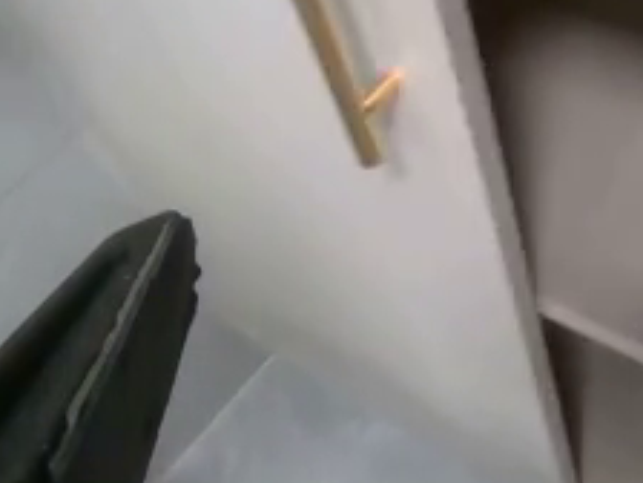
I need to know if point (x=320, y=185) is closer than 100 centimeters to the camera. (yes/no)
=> yes
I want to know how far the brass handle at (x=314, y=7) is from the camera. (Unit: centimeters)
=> Looks like 36.1 centimeters.
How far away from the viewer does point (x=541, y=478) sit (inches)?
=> 28.6 inches.
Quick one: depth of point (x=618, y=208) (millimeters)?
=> Roughly 558 millimeters.
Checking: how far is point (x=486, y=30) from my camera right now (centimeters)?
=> Depth: 67.7 centimeters.
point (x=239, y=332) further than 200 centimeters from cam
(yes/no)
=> no
